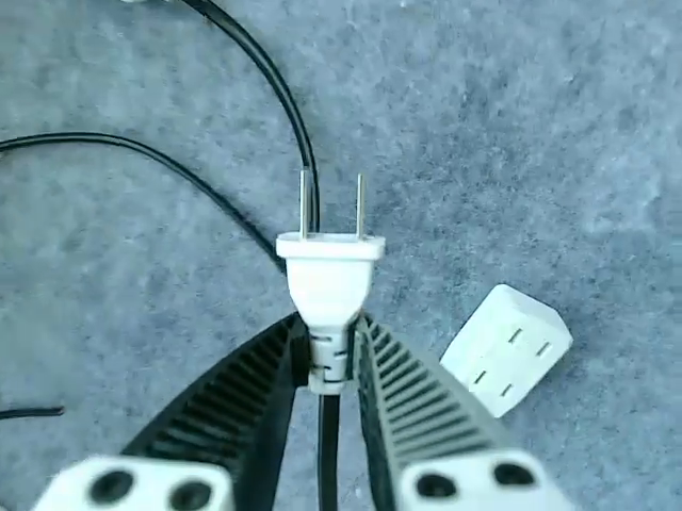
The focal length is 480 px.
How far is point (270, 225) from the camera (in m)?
0.194
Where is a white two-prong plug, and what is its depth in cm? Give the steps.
Pixel: (330, 266)
Opposite edges: (287, 269), (368, 292)
Size in the image = √((368 − 287)² + (292 − 269)²) = 84 px
Physical size ≈ 2.1 cm
Depth = focal length × physical size ÷ size in the image = 480 × 2.1 ÷ 84 = 12.0 cm
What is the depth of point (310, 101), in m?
0.178
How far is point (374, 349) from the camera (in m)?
0.113
